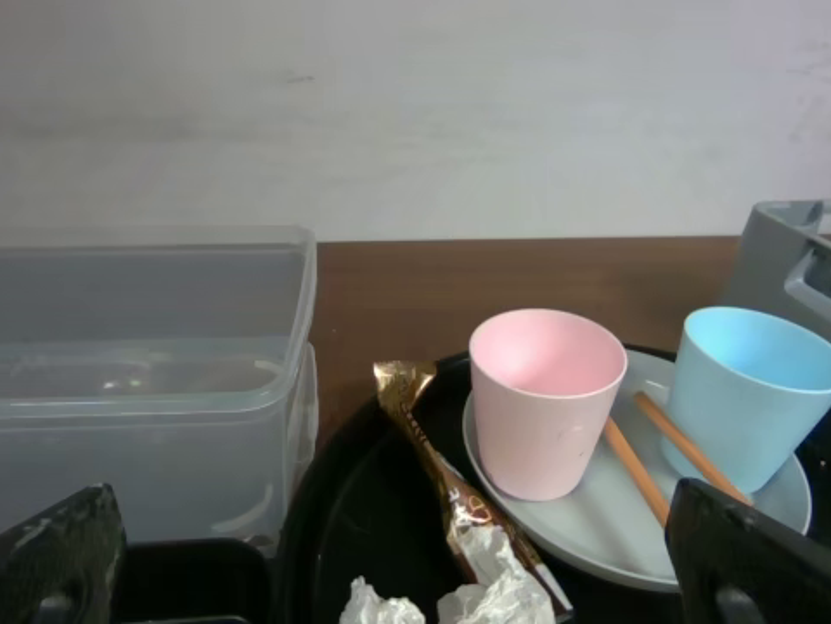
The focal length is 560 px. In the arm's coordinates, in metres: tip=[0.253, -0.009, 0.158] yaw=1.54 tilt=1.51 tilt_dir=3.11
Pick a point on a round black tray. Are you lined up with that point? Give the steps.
Round black tray: at (360, 529)
Going straight down, the gripper lands: below the picture
Error right in the picture: about -0.017 m
Error up in the picture: about 0.133 m
Picture right, in the arm's axes = (cos(yaw), sin(yaw)) = (cos(1.54), sin(1.54)) = (0.031, 1.000)
Picture up, in the arm's axes = (-sin(yaw), cos(yaw)) = (-1.000, 0.031)
Move = error right * picture right + error up * picture up = -0.017 * (0.031, 1.000) + 0.133 * (-1.000, 0.031) = (-0.134, -0.013) m
Goal = tip + move = (0.253, -0.009) + (-0.134, -0.013) = (0.119, -0.022) m
Length of the move = sqrt((-0.134)^2 + (-0.013)^2) = 0.135 m
Lined up (within 0.02 m)? 0.135 >= 0.02, so no
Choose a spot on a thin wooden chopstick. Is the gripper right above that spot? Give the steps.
Thin wooden chopstick: at (646, 404)
Going straight down, the gripper lands: below the picture
Error right in the picture: about 0.145 m
Error up in the picture: about 0.193 m
Picture right, in the arm's axes = (cos(yaw), sin(yaw)) = (cos(1.54), sin(1.54)) = (0.031, 1.000)
Picture up, in the arm's axes = (-sin(yaw), cos(yaw)) = (-1.000, 0.031)
Move = error right * picture right + error up * picture up = 0.145 * (0.031, 1.000) + 0.193 * (-1.000, 0.031) = (-0.189, 0.151) m
Goal = tip + move = (0.253, -0.009) + (-0.189, 0.151) = (0.064, 0.142) m
Length of the move = sqrt((-0.189)^2 + 0.151^2) = 0.242 m
Lined up (within 0.02 m)? 0.242 >= 0.02, so no
